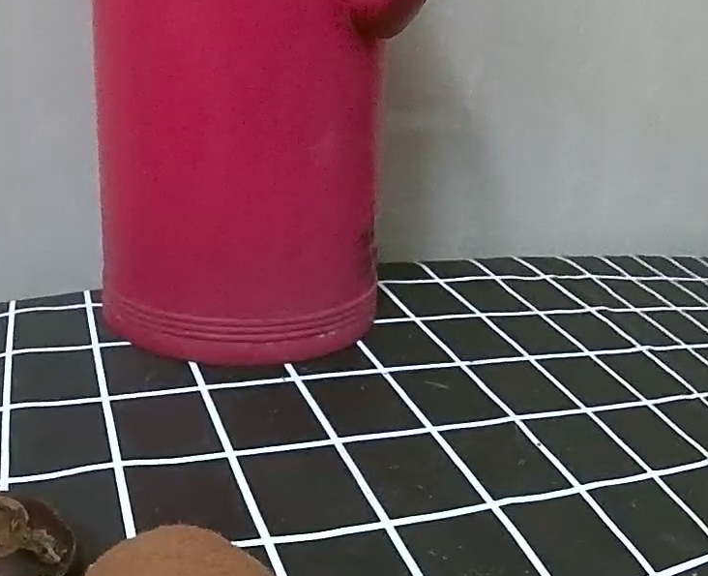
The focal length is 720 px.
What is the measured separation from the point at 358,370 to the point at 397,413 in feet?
0.12

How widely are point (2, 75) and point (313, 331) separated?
0.683 ft

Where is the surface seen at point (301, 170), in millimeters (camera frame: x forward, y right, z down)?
(286, -20, -47)

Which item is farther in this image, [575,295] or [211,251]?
[575,295]

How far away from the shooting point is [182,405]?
0.27 meters

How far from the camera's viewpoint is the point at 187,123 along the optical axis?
273 millimetres

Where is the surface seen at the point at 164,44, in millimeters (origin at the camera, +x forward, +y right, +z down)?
(264, -68, -97)

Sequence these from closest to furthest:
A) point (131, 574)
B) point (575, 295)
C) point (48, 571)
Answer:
point (131, 574), point (48, 571), point (575, 295)

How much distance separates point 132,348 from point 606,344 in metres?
0.24

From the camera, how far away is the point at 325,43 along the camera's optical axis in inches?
10.70

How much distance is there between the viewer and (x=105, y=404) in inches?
10.40

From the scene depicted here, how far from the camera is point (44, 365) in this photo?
28.8 cm

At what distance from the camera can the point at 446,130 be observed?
1.470ft

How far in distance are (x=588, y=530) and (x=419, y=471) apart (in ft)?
0.21

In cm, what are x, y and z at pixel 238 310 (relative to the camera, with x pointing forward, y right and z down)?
(29.7, -4.8, 0.9)

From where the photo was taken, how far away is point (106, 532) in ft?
0.64

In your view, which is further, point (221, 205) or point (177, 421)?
point (221, 205)

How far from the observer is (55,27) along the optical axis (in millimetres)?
337

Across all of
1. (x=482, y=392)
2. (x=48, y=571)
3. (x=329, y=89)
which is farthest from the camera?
(x=482, y=392)

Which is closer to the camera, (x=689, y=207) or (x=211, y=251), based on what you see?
(x=211, y=251)

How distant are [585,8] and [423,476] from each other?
1.214ft

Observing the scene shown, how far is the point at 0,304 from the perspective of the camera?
344 millimetres

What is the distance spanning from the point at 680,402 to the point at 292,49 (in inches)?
9.12
